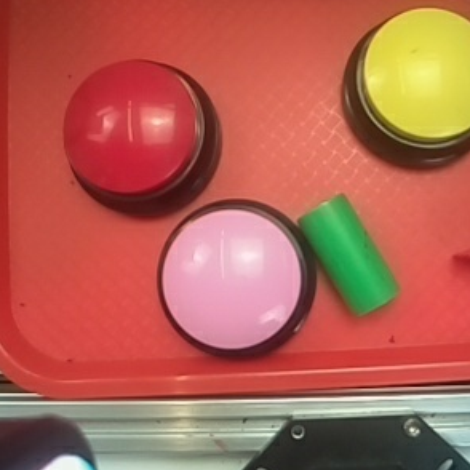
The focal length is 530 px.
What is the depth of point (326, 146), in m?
0.305
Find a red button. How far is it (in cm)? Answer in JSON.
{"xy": [133, 125], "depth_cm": 27.1}
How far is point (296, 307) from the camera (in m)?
0.275
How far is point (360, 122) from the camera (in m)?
0.296
